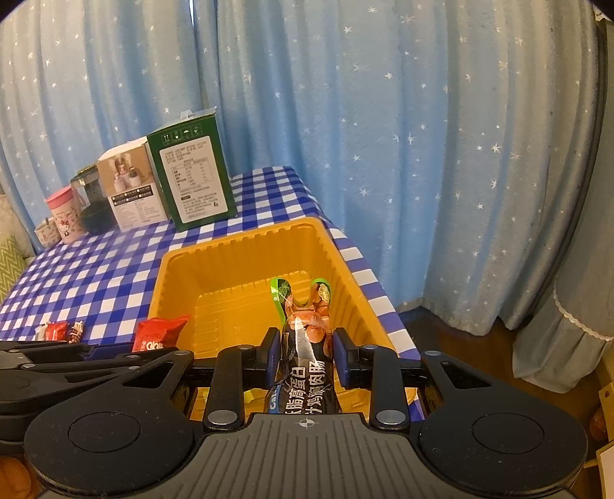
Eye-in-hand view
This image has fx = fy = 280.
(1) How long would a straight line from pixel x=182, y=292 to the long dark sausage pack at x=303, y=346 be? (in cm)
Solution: ~26.3cm
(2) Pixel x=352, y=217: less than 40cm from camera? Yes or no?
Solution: no
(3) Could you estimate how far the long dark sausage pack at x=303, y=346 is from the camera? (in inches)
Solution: ~5.2in
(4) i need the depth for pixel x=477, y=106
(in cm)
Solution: ~61.3cm
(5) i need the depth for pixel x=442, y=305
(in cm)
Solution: ~113.1cm
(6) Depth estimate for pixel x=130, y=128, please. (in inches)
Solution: ~28.3in
